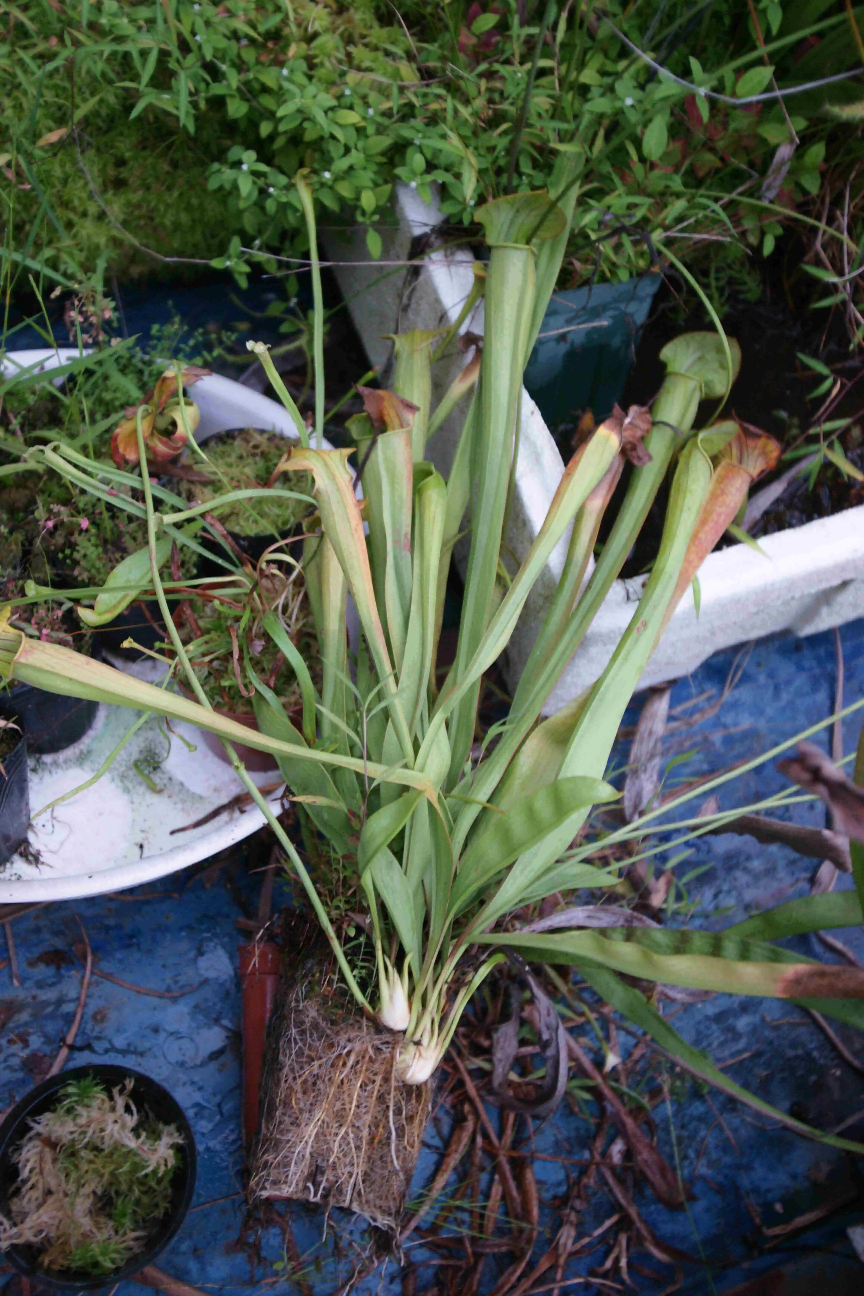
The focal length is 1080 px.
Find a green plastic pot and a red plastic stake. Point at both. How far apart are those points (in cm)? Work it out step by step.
Green plastic pot: pixel (588, 347), depth ≈ 61.2 cm
Red plastic stake: pixel (255, 1019), depth ≈ 57.1 cm
Gap across the image ≈ 41.0 cm
Depth gap = 61.2 − 57.1 = 4.1 cm
Total distance = √(gap across the image² + depth gap²) = √(41.0² + 4.1²) = 41.2 cm
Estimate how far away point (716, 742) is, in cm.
68.2
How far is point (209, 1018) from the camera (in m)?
0.596
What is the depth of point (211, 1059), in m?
0.589
